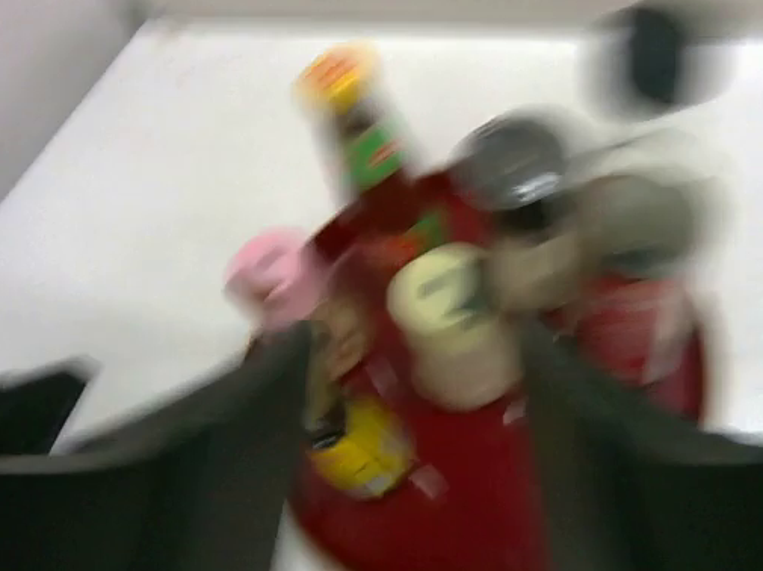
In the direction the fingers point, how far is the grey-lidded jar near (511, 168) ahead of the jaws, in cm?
14.1
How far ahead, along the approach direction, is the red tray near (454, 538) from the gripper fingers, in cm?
1.1
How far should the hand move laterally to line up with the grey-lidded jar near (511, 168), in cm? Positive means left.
-4.4
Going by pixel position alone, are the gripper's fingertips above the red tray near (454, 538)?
yes
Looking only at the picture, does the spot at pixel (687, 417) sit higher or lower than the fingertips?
lower
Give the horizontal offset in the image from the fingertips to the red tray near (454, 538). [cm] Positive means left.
-1.6
